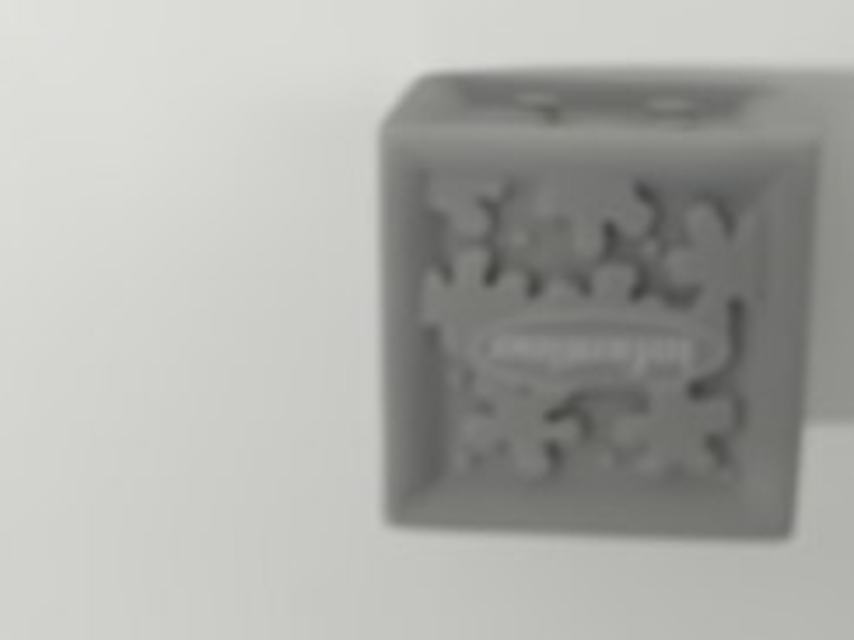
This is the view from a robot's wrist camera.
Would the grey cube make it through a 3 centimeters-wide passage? no
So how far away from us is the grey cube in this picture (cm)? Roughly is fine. I'd say 22 centimeters.
